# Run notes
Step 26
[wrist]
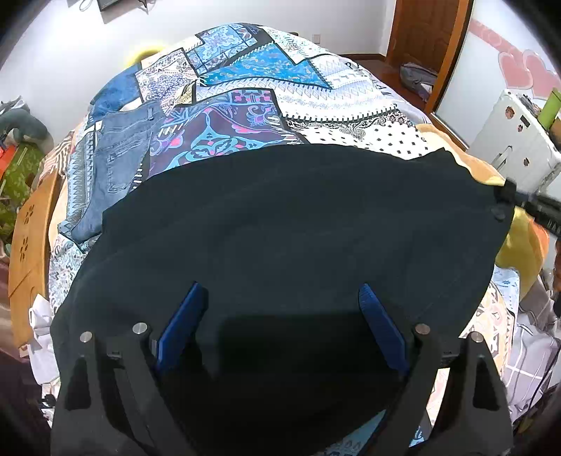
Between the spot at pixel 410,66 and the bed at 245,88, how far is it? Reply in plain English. The distance separating the bed at 245,88 and the spot at pixel 410,66 is roughly 1.782 metres.
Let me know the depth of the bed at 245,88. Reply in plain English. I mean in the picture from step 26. Looking through the camera, the bed at 245,88 is about 0.280 metres away.
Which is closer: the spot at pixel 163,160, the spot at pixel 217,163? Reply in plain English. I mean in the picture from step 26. The nearer to the camera, of the spot at pixel 163,160 and the spot at pixel 217,163, is the spot at pixel 217,163.
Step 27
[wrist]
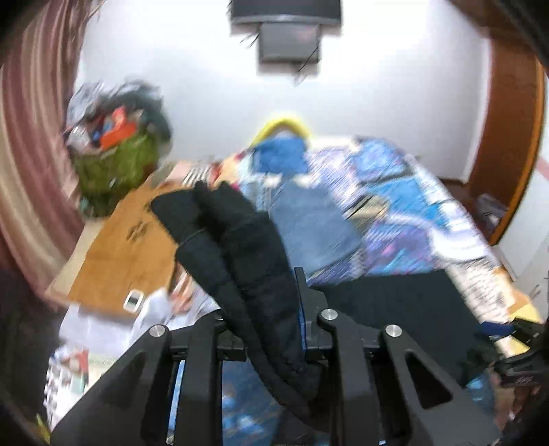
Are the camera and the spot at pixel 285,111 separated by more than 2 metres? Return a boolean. false
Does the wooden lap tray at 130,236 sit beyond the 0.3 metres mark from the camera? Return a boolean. true
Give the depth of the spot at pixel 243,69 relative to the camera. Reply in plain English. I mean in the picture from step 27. In camera coordinates, the spot at pixel 243,69 has a depth of 1.126 metres.
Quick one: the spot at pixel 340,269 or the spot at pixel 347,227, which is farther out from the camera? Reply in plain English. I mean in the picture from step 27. Depth comparison of the spot at pixel 347,227 and the spot at pixel 340,269: the farther is the spot at pixel 347,227.
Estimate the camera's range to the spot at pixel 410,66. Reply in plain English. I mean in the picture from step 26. From where the picture was taken, the spot at pixel 410,66 is about 1.155 metres away.
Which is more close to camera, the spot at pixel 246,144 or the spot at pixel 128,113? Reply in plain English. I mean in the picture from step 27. Of the spot at pixel 246,144 and the spot at pixel 128,113, the lower depth value goes to the spot at pixel 128,113.
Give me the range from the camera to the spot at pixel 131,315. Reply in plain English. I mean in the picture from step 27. Relative to the camera, the spot at pixel 131,315 sits at a depth of 0.327 metres.
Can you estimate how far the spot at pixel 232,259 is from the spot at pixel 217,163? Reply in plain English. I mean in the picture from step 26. Going straight from the spot at pixel 217,163 to the spot at pixel 232,259 covers 0.083 metres.
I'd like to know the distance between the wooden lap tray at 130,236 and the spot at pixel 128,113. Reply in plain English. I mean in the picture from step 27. The real-world distance between the wooden lap tray at 130,236 and the spot at pixel 128,113 is approximately 1.045 metres.
